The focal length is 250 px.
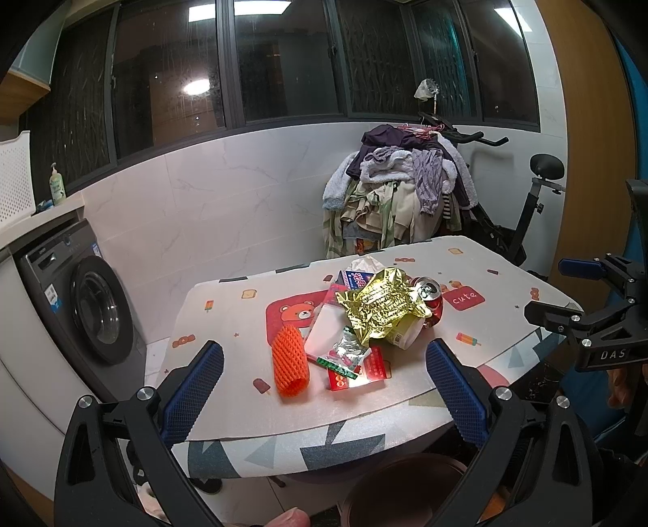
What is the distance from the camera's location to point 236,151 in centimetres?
111.0

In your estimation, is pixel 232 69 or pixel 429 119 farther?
pixel 429 119

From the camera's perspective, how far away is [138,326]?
1162 millimetres

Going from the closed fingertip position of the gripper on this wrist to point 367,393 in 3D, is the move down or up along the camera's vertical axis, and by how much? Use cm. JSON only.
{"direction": "down", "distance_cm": 16.1}

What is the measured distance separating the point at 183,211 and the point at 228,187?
10.31 inches

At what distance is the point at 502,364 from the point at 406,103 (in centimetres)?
202.9

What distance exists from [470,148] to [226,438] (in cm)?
192.5

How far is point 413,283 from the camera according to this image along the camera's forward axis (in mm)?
431

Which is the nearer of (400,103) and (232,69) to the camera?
(232,69)

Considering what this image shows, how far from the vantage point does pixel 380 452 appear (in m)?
0.276

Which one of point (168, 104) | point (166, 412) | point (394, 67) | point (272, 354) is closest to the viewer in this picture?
point (166, 412)

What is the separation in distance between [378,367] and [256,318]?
0.317m

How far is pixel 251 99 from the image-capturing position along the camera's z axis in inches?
46.02

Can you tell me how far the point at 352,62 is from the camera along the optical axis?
132.8cm

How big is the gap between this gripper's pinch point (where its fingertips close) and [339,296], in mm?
310

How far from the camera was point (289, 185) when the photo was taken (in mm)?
1310

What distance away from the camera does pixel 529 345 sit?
1.152ft

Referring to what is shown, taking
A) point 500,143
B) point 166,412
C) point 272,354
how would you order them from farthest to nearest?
point 500,143 > point 272,354 > point 166,412

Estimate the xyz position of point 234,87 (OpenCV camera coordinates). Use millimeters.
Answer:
(-494, -1028, 1072)

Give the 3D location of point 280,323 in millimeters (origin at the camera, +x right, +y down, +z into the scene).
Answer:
(-93, 119, 543)

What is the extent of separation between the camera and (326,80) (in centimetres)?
131.8

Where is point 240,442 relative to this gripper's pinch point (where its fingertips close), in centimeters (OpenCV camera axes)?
(-12.1, 22.3, 16.3)

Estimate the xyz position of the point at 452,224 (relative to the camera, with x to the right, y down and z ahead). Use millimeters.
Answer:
(640, -222, 1093)

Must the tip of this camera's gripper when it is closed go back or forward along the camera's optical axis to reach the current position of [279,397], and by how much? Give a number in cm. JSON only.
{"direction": "forward", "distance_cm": 23.7}

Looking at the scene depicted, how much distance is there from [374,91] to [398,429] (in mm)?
1994

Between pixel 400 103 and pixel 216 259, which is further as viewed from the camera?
pixel 400 103

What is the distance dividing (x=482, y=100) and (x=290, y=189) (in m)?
1.519
